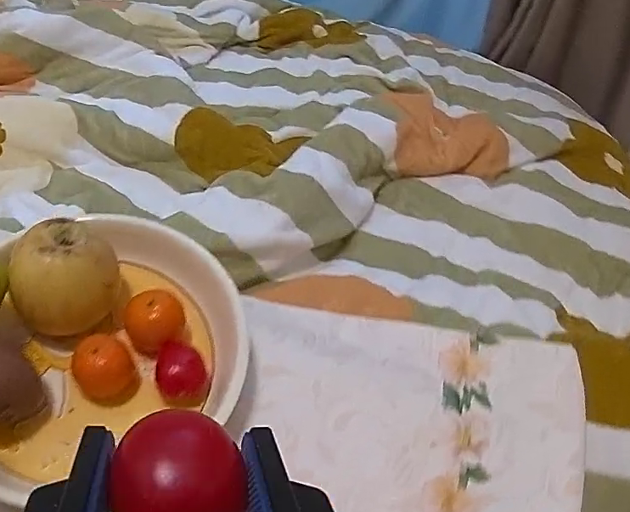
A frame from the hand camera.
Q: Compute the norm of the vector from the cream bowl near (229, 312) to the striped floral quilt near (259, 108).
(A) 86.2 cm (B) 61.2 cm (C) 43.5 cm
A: (B)
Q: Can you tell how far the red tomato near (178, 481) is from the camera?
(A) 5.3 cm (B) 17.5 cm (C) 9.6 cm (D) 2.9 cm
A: (C)
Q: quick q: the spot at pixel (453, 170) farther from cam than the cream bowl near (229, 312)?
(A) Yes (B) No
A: (A)
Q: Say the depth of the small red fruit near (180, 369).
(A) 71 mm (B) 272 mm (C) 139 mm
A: (B)
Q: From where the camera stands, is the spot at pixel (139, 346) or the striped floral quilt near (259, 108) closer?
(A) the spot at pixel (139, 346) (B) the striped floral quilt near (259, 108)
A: (A)
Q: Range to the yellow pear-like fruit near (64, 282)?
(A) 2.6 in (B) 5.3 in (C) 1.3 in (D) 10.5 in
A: (D)
